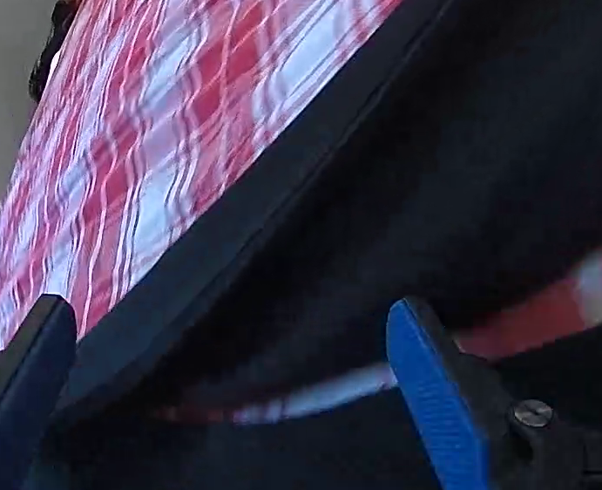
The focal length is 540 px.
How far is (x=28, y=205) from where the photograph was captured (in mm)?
695

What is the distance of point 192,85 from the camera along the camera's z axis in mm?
387

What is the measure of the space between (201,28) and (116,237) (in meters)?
0.193

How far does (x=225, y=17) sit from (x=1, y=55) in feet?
6.825

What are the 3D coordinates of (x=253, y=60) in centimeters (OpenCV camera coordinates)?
(-2.8, -11.5, 32.1)

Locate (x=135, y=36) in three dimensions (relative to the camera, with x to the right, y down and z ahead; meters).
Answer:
(-0.188, -0.238, 0.561)

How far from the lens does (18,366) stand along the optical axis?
0.277 feet

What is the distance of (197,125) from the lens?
35.6 centimetres

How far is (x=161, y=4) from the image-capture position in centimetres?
54.8

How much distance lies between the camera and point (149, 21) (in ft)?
1.793

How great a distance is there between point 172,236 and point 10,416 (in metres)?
0.252

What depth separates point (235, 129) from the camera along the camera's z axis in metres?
0.302

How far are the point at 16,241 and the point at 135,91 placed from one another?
1.051 feet

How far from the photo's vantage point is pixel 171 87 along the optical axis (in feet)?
1.369

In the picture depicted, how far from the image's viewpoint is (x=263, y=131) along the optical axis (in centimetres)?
26.8

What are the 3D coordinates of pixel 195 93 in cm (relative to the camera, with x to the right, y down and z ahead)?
(-7.7, -11.0, 37.8)

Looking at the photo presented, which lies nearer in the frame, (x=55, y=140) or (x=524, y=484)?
(x=524, y=484)

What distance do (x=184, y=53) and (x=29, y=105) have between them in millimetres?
1908

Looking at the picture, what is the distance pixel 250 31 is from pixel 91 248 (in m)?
0.220
